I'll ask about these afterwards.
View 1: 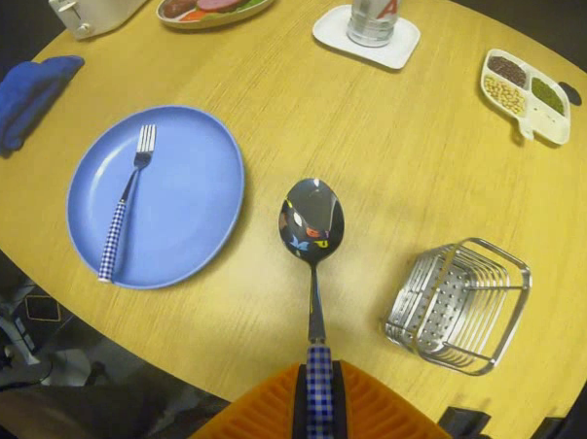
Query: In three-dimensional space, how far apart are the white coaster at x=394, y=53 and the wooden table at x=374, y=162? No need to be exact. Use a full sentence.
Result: The estimated distance from the wooden table at x=374, y=162 to the white coaster at x=394, y=53 is 8 inches.
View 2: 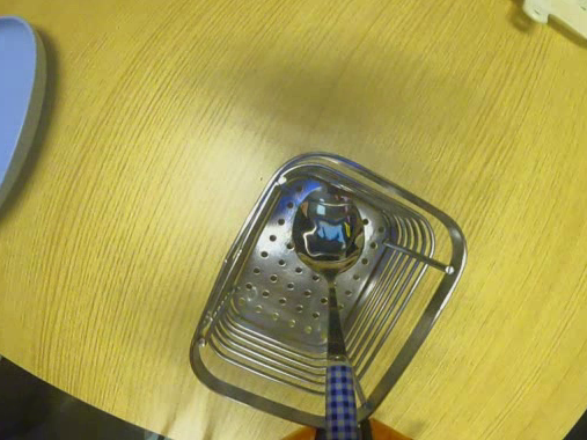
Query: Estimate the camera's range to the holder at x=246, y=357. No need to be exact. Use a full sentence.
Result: From where the picture was taken, the holder at x=246, y=357 is about 9 inches away.
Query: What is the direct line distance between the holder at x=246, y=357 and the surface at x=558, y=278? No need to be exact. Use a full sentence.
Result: A string stretched from the holder at x=246, y=357 to the surface at x=558, y=278 would measure 9 inches.
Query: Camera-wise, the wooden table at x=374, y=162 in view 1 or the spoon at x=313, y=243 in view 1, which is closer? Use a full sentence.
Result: Of the wooden table at x=374, y=162 in view 1 and the spoon at x=313, y=243 in view 1, the lower depth value goes to the spoon.
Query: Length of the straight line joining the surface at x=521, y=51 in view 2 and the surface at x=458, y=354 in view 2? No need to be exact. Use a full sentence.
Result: The distance of the surface at x=521, y=51 in view 2 from the surface at x=458, y=354 in view 2 is about 11 inches.
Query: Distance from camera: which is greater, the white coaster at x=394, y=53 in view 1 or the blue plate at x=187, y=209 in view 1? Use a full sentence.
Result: Between the white coaster at x=394, y=53 in view 1 and the blue plate at x=187, y=209 in view 1, the object deeper in the scene is the white coaster.
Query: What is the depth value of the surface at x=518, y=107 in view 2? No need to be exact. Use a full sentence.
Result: Along the camera's viewing axis, the surface at x=518, y=107 in view 2 is 9 inches out.
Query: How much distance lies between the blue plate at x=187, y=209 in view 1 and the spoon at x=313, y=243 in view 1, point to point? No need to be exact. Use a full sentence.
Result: Measured point to point, the blue plate at x=187, y=209 in view 1 and the spoon at x=313, y=243 in view 1 are 7 inches apart.
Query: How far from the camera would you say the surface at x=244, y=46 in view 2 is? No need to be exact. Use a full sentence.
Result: Judging by eye, the surface at x=244, y=46 in view 2 is 9 inches from the camera.
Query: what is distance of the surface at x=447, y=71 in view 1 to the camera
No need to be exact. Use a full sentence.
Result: Judging by eye, the surface at x=447, y=71 in view 1 is 15 inches from the camera.
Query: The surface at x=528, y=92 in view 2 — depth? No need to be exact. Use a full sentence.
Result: From the lens, the surface at x=528, y=92 in view 2 is about 9 inches away.
